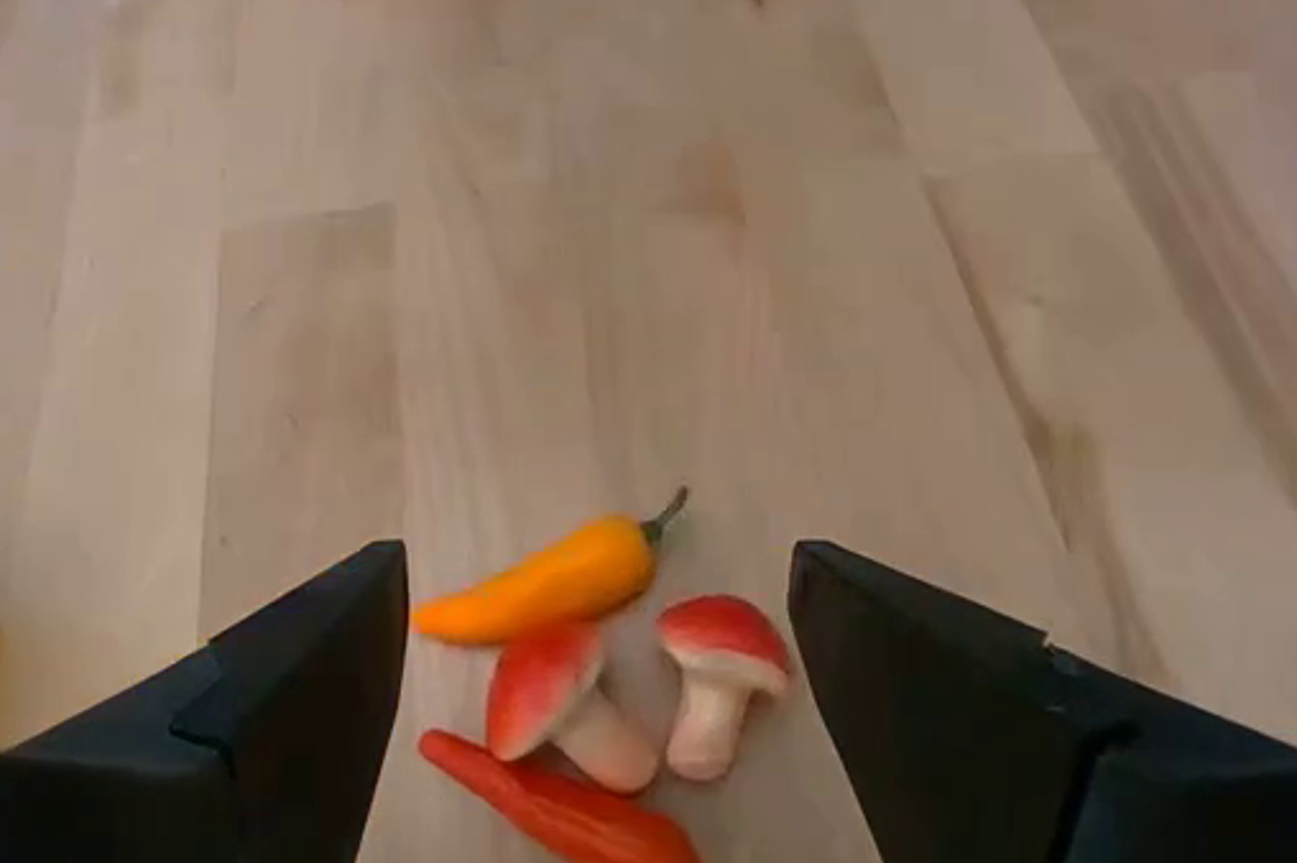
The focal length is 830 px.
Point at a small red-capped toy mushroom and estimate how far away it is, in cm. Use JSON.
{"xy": [550, 705], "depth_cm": 14.6}
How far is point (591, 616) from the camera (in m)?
0.171
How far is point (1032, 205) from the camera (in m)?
0.208
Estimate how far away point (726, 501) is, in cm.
18.3
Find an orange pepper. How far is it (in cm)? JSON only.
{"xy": [588, 575], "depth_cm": 16.7}
